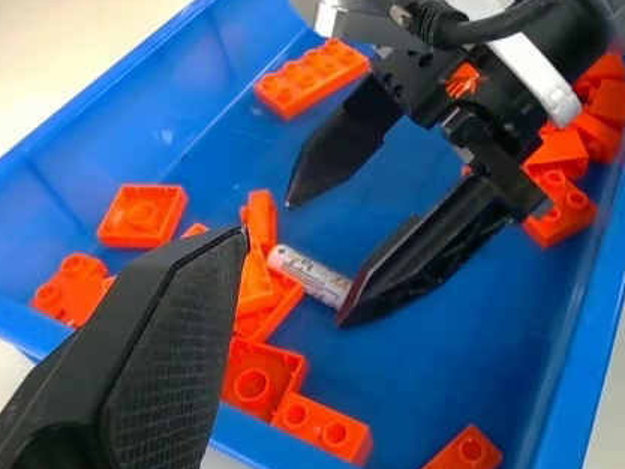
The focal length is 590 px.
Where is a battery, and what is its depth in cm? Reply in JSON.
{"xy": [311, 276], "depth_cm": 22.5}
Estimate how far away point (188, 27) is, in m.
0.270
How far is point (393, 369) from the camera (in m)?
0.211
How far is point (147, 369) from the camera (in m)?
0.064
